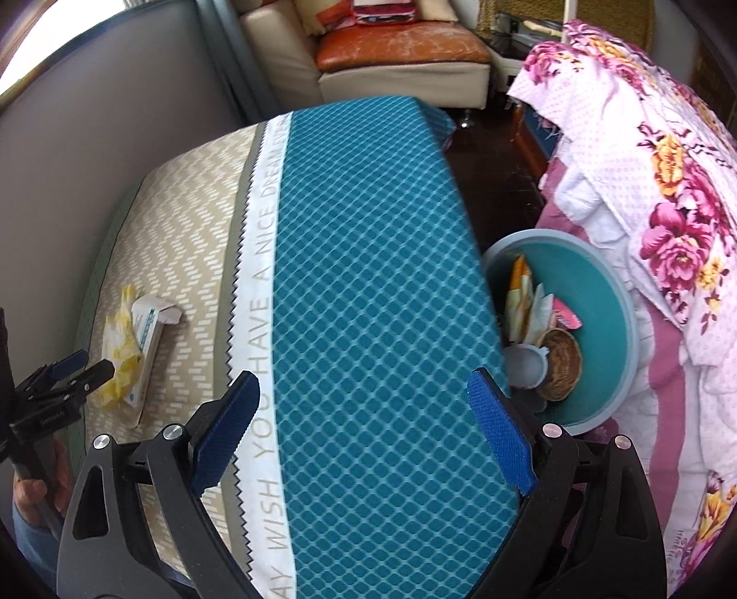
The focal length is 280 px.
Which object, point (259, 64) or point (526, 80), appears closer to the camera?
point (526, 80)

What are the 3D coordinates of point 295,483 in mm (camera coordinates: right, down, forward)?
(-52, 141, 178)

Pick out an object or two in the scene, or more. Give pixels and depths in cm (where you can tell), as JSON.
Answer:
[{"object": "grey lid", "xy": [525, 366], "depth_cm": 28.4}, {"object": "small woven basket", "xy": [559, 361], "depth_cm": 33.9}, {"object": "orange cushion", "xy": [400, 46]}, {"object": "floral pink quilt", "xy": [654, 193]}, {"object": "round teal bin", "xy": [599, 295], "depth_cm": 27.9}, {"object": "teal diamond-pattern cover", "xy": [368, 285], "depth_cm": 23.4}]

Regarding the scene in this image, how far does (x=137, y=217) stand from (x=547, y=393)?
0.700 m

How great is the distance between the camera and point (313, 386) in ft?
0.678

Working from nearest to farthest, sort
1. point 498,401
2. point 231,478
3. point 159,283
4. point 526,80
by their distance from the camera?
point 498,401
point 231,478
point 159,283
point 526,80

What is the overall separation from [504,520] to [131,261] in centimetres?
52.4

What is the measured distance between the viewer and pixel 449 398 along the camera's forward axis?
0.616 ft

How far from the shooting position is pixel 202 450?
6.3 centimetres

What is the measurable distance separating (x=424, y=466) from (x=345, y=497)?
0.203ft

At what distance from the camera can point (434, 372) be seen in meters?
0.198

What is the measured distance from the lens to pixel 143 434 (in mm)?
206

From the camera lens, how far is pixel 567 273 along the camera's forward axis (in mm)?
310

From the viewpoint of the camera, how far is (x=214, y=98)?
753 millimetres

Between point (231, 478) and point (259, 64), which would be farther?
point (259, 64)

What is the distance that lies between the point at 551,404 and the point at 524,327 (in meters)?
0.143

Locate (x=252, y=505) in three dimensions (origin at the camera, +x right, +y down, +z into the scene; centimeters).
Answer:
(-9.1, 16.9, 17.2)

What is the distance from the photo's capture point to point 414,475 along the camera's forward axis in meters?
0.169
